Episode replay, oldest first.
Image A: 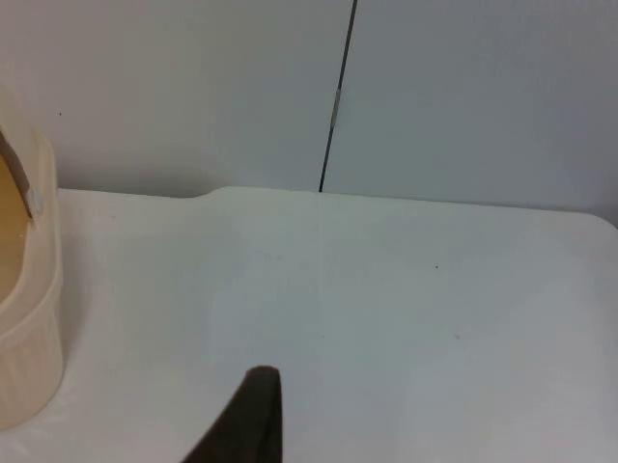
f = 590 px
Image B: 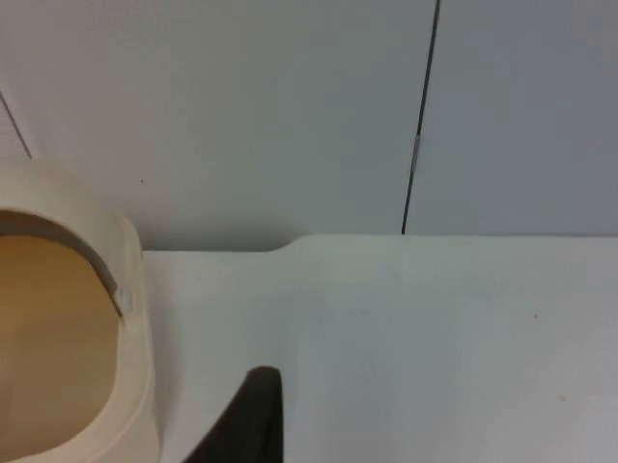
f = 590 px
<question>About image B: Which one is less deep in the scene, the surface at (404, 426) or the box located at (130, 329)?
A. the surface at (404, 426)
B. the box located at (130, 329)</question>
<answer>B</answer>
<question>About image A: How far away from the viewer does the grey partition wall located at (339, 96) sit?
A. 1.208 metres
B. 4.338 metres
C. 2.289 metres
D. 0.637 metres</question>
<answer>D</answer>
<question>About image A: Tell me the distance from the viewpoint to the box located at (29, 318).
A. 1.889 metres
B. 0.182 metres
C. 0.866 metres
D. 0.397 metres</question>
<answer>D</answer>
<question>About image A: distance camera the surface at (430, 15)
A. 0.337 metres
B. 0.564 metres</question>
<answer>B</answer>
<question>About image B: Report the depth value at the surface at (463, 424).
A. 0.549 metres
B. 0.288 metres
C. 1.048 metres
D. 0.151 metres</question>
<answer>A</answer>
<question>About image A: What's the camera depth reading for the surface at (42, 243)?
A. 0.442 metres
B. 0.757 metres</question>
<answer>A</answer>
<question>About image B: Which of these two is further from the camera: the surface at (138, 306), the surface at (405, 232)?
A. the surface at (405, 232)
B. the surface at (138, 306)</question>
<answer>A</answer>
